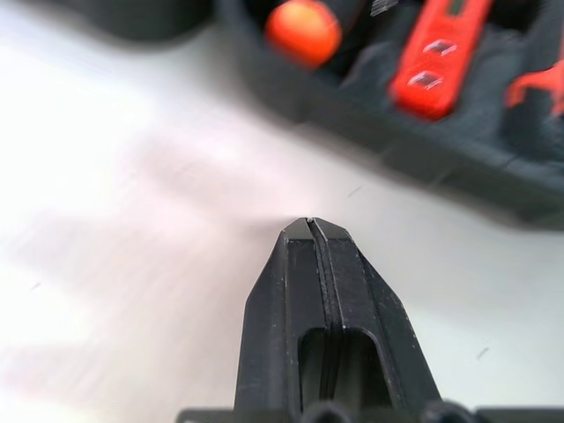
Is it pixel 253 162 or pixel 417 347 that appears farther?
pixel 253 162

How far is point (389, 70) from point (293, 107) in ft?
0.097

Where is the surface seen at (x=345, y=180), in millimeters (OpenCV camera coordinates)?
(20, -10, 110)

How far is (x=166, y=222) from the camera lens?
0.334 ft

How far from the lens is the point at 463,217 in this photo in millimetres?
111

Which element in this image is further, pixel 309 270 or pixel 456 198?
pixel 456 198

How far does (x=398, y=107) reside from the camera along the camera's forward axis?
9.8 cm

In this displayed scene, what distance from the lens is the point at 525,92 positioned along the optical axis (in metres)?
0.102

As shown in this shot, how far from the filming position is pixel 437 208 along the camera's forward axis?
0.111 metres

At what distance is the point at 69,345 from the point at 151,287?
25 mm

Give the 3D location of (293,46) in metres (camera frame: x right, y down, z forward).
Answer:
(0.003, -0.047, 0.098)

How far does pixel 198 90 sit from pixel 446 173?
3.24 inches

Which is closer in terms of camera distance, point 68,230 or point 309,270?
point 309,270

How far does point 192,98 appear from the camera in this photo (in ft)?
0.370

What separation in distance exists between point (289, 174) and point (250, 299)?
52mm

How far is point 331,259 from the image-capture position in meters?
0.071

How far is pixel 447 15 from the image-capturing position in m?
0.109

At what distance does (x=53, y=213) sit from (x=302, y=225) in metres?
0.073

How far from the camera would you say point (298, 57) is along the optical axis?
9.8cm

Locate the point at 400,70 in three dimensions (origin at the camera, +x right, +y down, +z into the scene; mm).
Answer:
(35, -41, 101)
